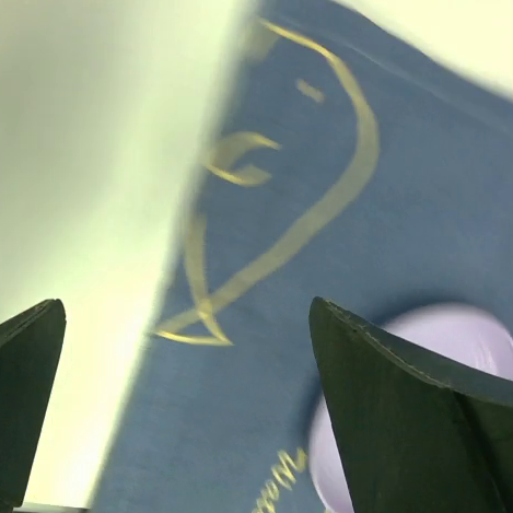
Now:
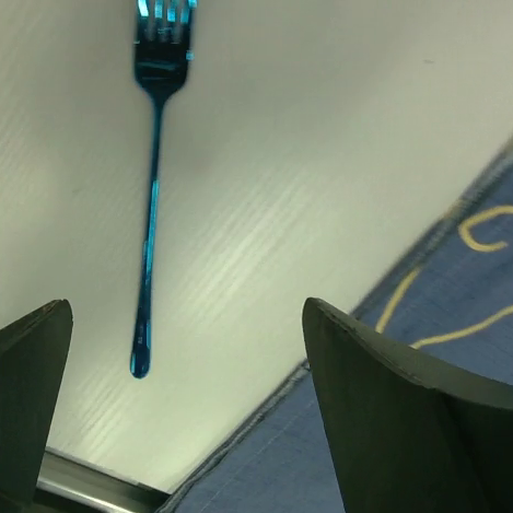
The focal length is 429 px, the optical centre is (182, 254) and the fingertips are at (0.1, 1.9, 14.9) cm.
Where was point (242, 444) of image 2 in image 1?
[129, 429]
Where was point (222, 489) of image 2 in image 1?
[133, 484]
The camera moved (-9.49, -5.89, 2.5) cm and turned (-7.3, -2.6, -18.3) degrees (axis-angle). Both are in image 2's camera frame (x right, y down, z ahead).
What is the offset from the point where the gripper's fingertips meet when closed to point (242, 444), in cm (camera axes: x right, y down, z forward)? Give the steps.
Same point in image 1: (129, 429)
Lens distortion: small
Without the rotation = (129, 429) rotated by (7.3, 2.6, 18.3) degrees = (109, 347)
Disparity in x = 109 - 242 = -133 px
Pixels from centre = 109 - 182 = -73 px
Depth = (focal length * move right - pixels from centre * move ahead) / disparity = (429 * (-9.49) - (-73) * 2.5) / (-133) = (-4071.21 - (-182.5)) / (-133) = -3888.71 / (-133) = 29.2 cm
Right of the camera: about 4.1 cm
Down from the camera: about 13.1 cm
Offset = (right, down, depth) - fingertips = (4.1, 13.1, 29.2) - (0.1, 1.9, 14.9) = (4.0, 11.2, 14.3) cm
Is that point where the fingertips would close? no
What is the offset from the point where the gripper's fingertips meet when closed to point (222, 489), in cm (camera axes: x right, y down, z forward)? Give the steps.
Same point in image 1: (133, 484)
Lens distortion: small
Without the rotation = (133, 484) rotated by (7.3, 2.6, 18.3) degrees = (97, 395)
Disparity in x = 97 - 222 = -125 px
Pixels from centre = 97 - 182 = -85 px
Depth = (focal length * move right - pixels from centre * move ahead) / disparity = (429 * (-9.49) - (-85) * 2.5) / (-125) = (-4071.21 - (-212.5)) / (-125) = -3858.71 / (-125) = 30.9 cm
Right of the camera: about 2.9 cm
Down from the camera: about 17.1 cm
Offset = (right, down, depth) - fingertips = (2.9, 17.1, 30.9) - (0.1, 1.9, 14.9) = (2.8, 15.2, 16.0) cm
Is that point where the fingertips would close? no
